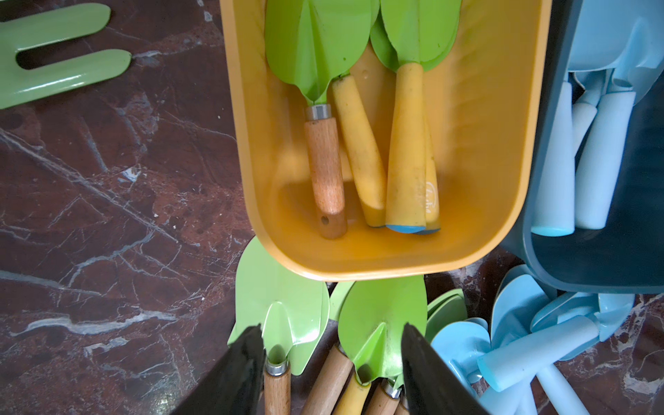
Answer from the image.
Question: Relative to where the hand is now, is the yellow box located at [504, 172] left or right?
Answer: right

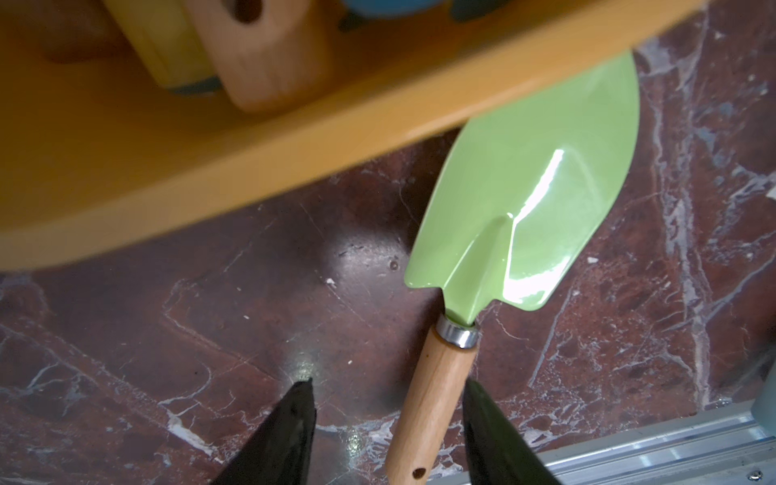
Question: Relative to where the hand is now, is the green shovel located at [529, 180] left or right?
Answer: right

